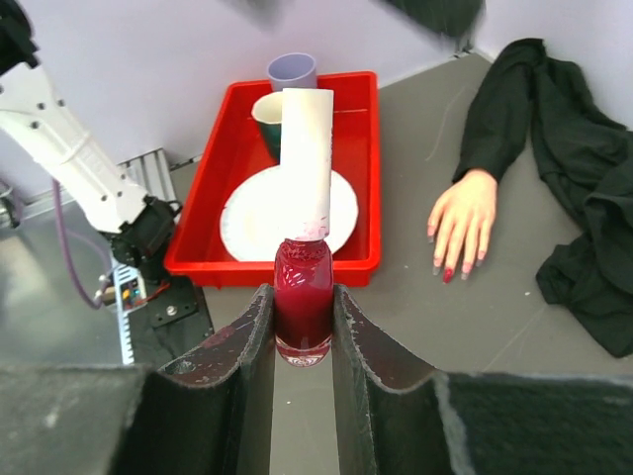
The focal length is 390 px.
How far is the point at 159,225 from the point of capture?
515mm

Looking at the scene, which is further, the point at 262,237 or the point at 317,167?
the point at 262,237

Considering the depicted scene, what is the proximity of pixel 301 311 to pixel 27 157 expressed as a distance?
0.812 m

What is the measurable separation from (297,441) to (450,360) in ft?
0.679

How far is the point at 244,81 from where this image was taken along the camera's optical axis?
77.1 cm

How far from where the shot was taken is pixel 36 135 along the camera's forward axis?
376mm

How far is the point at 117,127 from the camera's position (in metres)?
0.745

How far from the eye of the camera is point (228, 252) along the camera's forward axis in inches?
24.05

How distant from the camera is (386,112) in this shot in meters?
0.775

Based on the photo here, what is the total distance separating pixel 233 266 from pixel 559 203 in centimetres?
49.2

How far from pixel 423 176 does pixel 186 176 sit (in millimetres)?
445

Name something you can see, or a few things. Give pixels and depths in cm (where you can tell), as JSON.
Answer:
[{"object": "small red glass polish bottle", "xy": [304, 273]}, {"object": "red tray", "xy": [218, 273], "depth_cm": 51.7}]

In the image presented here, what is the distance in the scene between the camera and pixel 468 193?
22.47 inches

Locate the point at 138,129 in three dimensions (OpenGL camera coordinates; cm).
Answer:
(-35.2, 22.2, -76.4)

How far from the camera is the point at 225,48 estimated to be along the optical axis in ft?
2.361

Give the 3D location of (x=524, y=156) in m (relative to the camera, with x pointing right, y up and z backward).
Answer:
(0.352, 0.142, -0.650)

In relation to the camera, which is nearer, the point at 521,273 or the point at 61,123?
the point at 61,123

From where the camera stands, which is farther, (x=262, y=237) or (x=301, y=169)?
(x=262, y=237)
